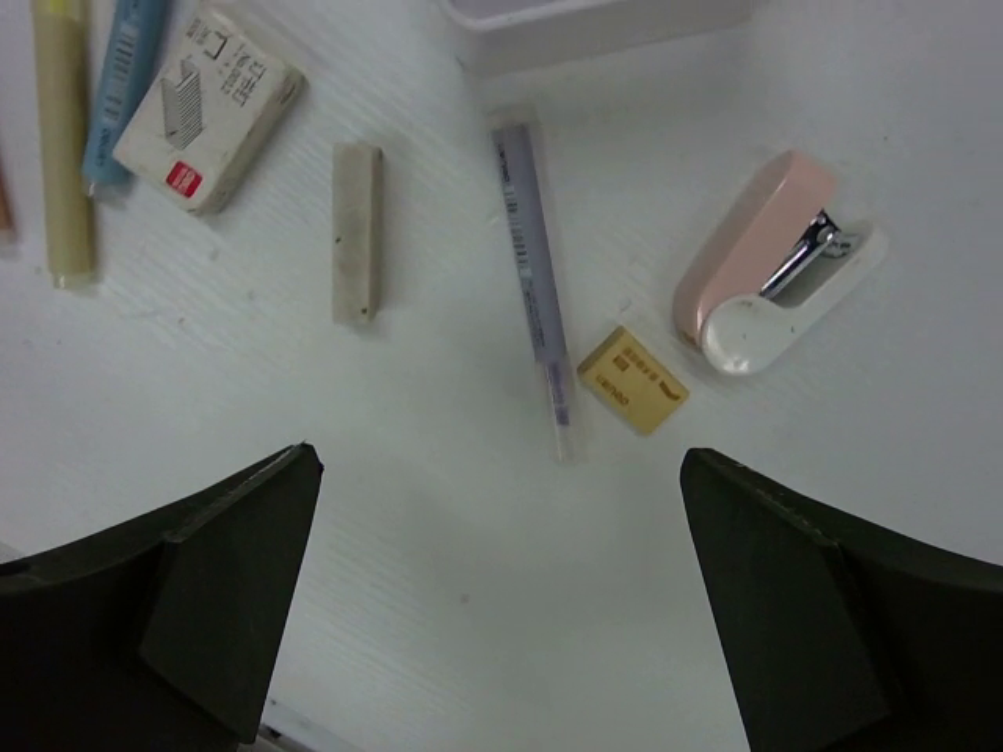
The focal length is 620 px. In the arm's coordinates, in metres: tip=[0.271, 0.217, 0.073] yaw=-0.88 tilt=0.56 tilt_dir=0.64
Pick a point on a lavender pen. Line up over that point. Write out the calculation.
Lavender pen: pixel (513, 141)
Going straight down, the gripper lands at: (493, 374)
Offset right in the picture ~ 0.008 m
Offset up in the picture ~ 0.077 m
Picture right, in the arm's axes = (cos(yaw), sin(yaw)) = (cos(-0.88), sin(-0.88)) = (0.637, -0.771)
Picture up, in the arm's axes = (-sin(yaw), cos(yaw)) = (0.771, 0.637)
Move = offset right * picture right + offset up * picture up = 0.008 * (0.637, -0.771) + 0.077 * (0.771, 0.637) = (0.064, 0.043) m
Target = tip + move = (0.271, 0.217) + (0.064, 0.043) = (0.335, 0.260) m
Distance to move = sqrt(0.064**2 + 0.043**2) = 0.077 m
Lined up before moving (within 0.02 m)? 0.077 >= 0.02, so no
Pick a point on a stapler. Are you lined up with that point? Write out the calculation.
Stapler: pixel (778, 265)
Going straight down, the gripper lands at: (493, 374)
Offset right in the picture ~ 0.086 m
Offset up in the picture ~ 0.039 m
Picture right, in the arm's axes = (cos(yaw), sin(yaw)) = (cos(-0.88), sin(-0.88)) = (0.637, -0.771)
Picture up, in the arm's axes = (-sin(yaw), cos(yaw)) = (0.771, 0.637)
Move = offset right * picture right + offset up * picture up = 0.086 * (0.637, -0.771) + 0.039 * (0.771, 0.637) = (0.085, -0.041) m
Target = tip + move = (0.271, 0.217) + (0.085, -0.041) = (0.356, 0.176) m
Distance to move = sqrt(0.085**2 + (-0.041)**2) = 0.094 m
Lined up (within 0.02 m)? 0.094 >= 0.02, so no
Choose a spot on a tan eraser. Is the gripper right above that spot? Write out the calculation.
Tan eraser: pixel (621, 372)
Going straight down, the gripper lands at: (493, 374)
Offset right in the picture ~ 0.043 m
Offset up in the picture ~ 0.003 m
Picture right, in the arm's axes = (cos(yaw), sin(yaw)) = (cos(-0.88), sin(-0.88)) = (0.637, -0.771)
Picture up, in the arm's axes = (-sin(yaw), cos(yaw)) = (0.771, 0.637)
Move = offset right * picture right + offset up * picture up = 0.043 * (0.637, -0.771) + 0.003 * (0.771, 0.637) = (0.030, -0.031) m
Target = tip + move = (0.271, 0.217) + (0.030, -0.031) = (0.301, 0.186) m
Distance to move = sqrt(0.030**2 + (-0.031)**2) = 0.043 m
Lined up (within 0.02 m)? 0.043 >= 0.02, so no
